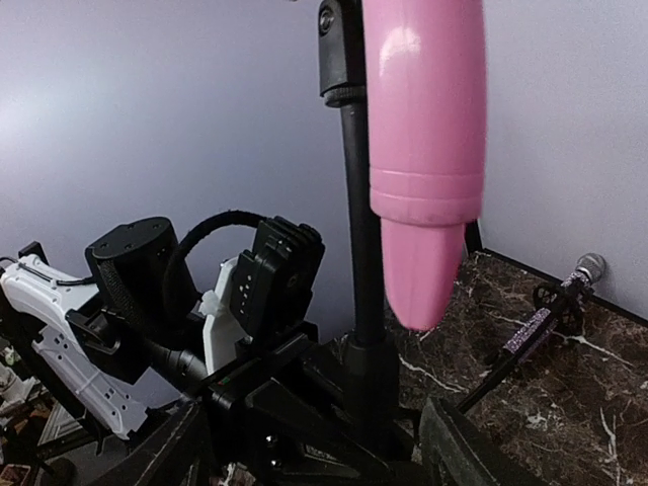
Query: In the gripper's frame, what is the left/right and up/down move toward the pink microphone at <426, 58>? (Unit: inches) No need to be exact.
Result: Right 1 in; up 4 in
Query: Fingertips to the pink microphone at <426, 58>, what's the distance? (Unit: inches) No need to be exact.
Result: About 4 in
